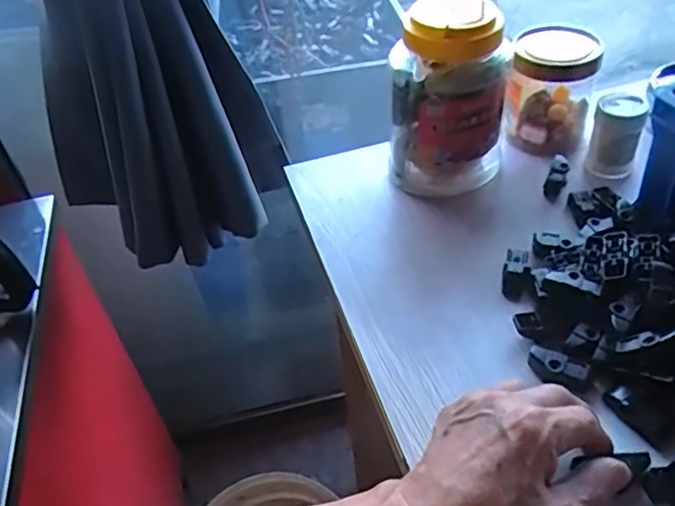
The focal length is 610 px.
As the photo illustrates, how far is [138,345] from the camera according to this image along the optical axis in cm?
130.2

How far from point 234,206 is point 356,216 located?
0.155m

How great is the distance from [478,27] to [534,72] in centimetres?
12.2

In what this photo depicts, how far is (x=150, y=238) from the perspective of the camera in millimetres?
674

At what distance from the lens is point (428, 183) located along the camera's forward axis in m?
0.608

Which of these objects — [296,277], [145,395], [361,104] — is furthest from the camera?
[296,277]

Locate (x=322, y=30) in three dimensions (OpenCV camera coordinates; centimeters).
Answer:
(-3.3, -51.2, 139.8)

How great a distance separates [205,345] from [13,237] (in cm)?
71.1

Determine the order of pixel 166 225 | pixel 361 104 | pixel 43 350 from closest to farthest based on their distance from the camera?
pixel 166 225, pixel 43 350, pixel 361 104

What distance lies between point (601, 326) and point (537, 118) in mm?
300

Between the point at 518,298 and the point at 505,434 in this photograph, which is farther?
the point at 518,298

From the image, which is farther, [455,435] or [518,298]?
[518,298]

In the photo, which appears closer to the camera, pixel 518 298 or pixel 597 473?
pixel 597 473

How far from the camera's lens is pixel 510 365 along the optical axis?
457 mm

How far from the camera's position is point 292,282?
1331 mm

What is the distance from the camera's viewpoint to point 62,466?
0.788 metres

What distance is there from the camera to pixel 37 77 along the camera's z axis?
78.0 cm

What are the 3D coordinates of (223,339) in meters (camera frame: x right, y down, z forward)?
(-0.254, 0.191, 1.365)

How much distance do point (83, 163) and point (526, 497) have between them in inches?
22.68

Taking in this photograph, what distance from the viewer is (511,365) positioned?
458 millimetres

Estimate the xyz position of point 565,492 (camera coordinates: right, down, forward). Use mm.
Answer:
(127, 134, 340)

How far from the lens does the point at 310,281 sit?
52.90 inches

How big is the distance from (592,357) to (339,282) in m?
0.213
